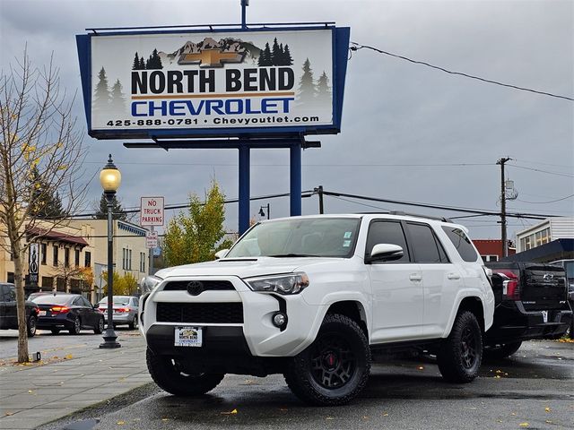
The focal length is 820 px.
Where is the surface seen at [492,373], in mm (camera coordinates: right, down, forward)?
(2681, 2062, 10695)

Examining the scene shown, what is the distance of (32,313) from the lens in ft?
75.3

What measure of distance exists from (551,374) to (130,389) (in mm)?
5329

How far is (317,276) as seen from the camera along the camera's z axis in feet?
24.7

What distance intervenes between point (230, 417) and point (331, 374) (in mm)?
1065

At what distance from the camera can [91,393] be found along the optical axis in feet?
29.3

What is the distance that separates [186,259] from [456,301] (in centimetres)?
2686

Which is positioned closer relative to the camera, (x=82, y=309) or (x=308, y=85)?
(x=308, y=85)

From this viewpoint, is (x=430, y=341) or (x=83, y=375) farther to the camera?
(x=83, y=375)

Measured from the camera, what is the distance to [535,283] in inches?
456

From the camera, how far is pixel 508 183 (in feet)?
182

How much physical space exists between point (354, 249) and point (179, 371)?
7.15ft

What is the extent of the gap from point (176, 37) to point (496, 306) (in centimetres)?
1307

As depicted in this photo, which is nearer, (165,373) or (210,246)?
(165,373)

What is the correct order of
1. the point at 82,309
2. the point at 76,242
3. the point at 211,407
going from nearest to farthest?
the point at 211,407 < the point at 82,309 < the point at 76,242

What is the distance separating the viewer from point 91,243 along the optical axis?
66.1 metres

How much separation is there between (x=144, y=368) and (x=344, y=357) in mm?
4711

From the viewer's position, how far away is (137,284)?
6931 cm

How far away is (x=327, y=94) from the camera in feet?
67.8

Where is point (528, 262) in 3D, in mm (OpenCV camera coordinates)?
(3433, 682, 11664)

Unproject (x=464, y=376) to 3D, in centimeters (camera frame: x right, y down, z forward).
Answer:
(201, 184, 933)

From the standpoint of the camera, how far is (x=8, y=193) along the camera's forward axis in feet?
41.2

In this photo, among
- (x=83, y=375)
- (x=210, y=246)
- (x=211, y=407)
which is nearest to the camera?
(x=211, y=407)
